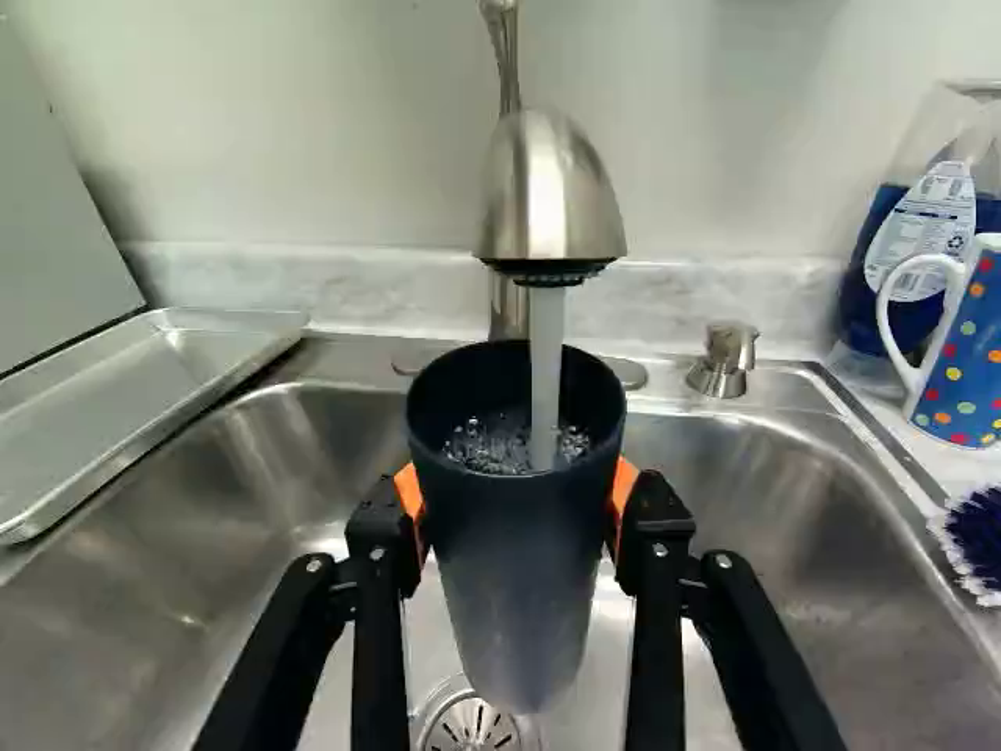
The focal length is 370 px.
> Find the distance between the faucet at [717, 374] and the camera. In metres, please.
about 0.342 metres
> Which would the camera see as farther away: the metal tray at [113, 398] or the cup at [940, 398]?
the metal tray
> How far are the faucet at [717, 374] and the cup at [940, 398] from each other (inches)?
about 6.3 inches
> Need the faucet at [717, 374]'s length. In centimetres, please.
about 6.8 centimetres
